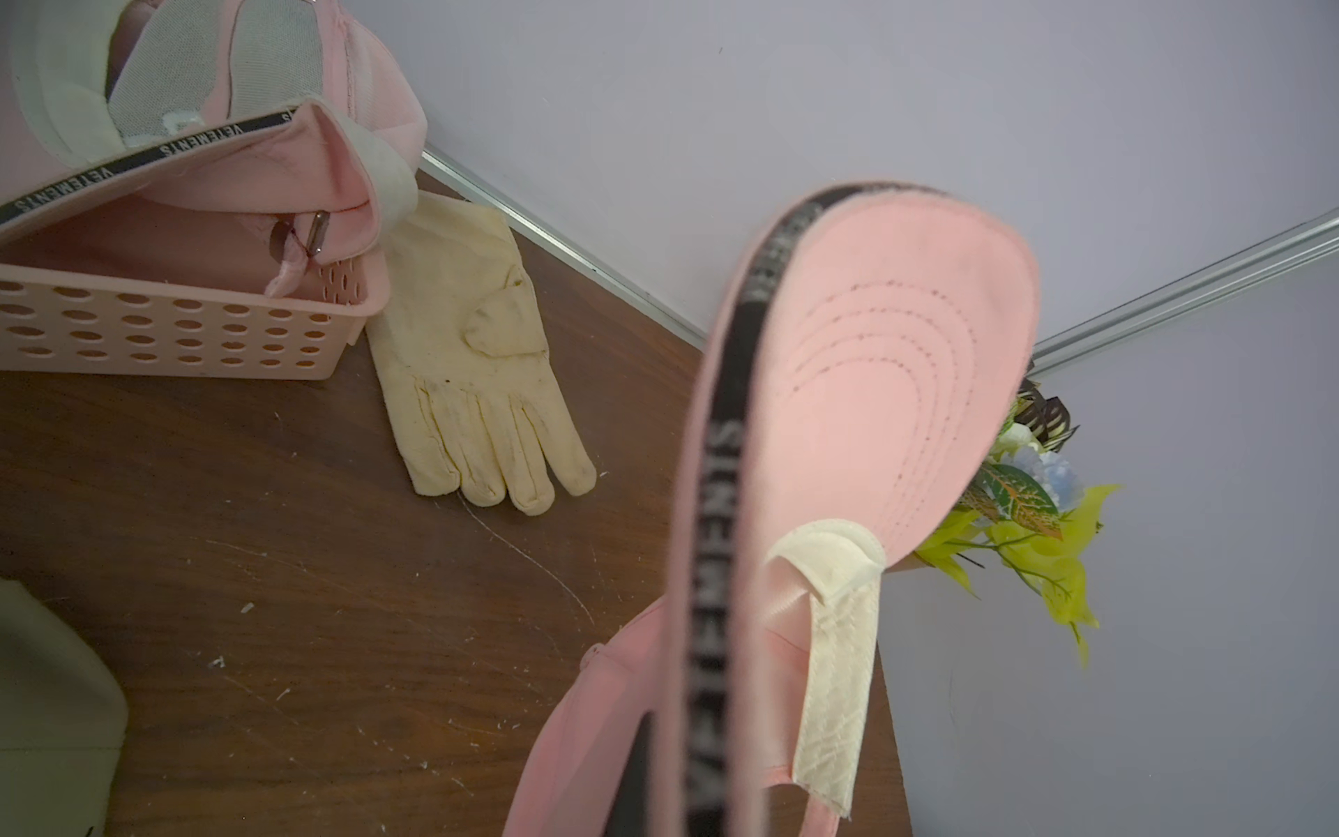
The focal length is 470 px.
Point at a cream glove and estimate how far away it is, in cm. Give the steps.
Pixel: (476, 408)
Opposite edges: (381, 386), (542, 332)
Span in the image = √((542 - 381)² + (386 - 332)²) = 170 px
True span ≈ 13.0 cm
Depth = focal length · true span / span in the image = 470 · 13.0 / 170 = 35.9 cm
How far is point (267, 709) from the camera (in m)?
0.218
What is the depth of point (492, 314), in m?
0.364
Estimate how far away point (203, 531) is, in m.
0.223
